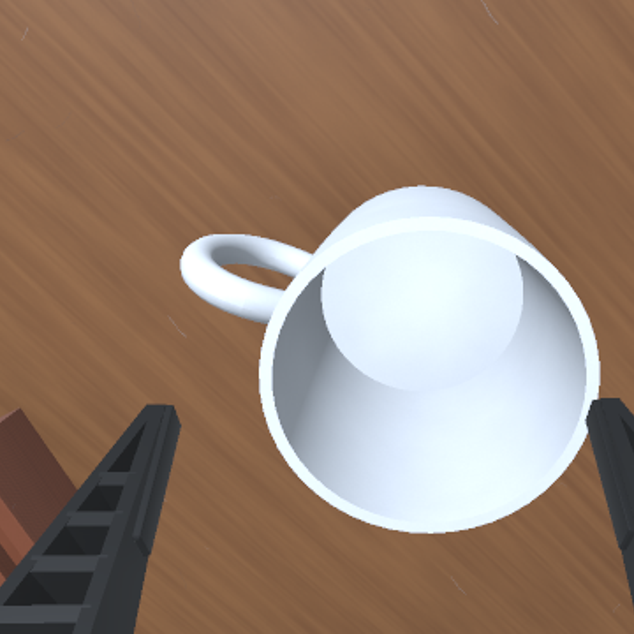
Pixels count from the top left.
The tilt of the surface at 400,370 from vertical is 90 deg.
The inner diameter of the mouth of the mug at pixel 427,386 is 79 mm.
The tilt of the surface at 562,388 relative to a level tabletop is 89 deg.
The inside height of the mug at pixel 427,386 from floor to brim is 85 mm.
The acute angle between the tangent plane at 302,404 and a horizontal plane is 89 deg.
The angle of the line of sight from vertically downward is 18 deg.
